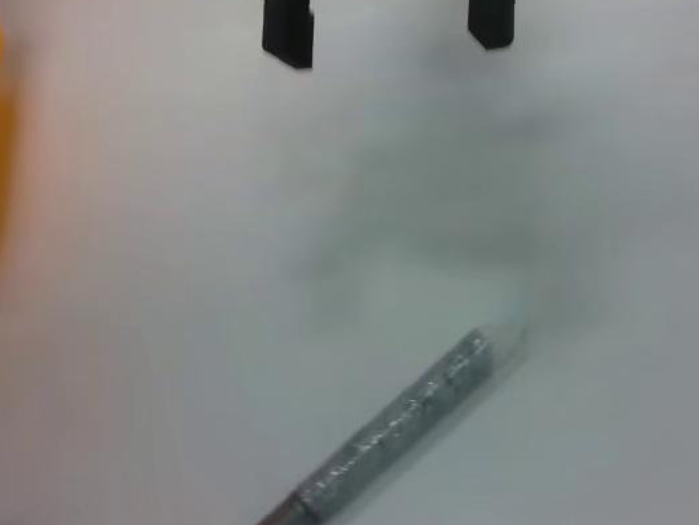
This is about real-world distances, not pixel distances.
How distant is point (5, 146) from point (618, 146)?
265 millimetres

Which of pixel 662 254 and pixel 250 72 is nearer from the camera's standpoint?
pixel 662 254

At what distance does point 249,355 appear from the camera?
0.995 feet

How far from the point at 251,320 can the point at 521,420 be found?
0.351 feet

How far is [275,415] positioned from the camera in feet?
0.95

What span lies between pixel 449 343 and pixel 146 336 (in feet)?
0.39

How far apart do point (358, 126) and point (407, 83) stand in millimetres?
28

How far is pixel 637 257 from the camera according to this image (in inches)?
11.27

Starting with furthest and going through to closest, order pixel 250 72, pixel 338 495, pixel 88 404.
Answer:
1. pixel 250 72
2. pixel 88 404
3. pixel 338 495

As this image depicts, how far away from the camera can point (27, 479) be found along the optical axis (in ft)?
0.99

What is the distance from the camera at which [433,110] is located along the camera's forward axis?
330mm

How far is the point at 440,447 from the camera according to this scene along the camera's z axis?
0.27 meters

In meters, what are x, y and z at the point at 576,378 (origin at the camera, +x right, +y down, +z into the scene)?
(0.077, 0.039, 0.273)

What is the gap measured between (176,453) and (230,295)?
0.207 feet

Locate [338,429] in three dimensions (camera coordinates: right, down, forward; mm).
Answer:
(-4, 59, 283)

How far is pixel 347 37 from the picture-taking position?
1.165ft

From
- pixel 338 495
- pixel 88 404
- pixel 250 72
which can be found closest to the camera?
pixel 338 495

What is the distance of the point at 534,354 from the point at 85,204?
19.8cm

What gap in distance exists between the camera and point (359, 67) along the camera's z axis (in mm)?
347

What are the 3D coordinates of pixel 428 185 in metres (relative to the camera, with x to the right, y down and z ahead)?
(0.031, -0.030, 0.316)

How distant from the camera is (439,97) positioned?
13.08 inches

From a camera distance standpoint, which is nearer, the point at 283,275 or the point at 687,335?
the point at 687,335
